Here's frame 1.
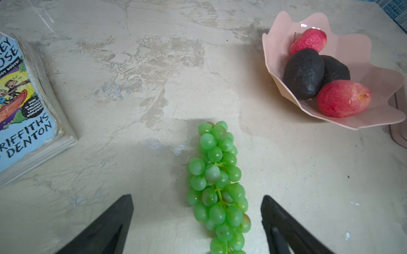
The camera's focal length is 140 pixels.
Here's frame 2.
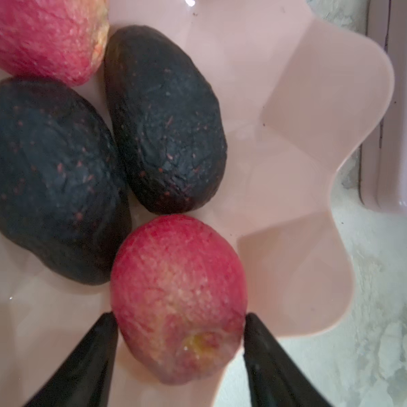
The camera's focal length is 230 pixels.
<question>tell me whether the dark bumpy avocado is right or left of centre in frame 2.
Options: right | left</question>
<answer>left</answer>
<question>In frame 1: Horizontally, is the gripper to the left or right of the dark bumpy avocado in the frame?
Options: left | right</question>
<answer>left</answer>
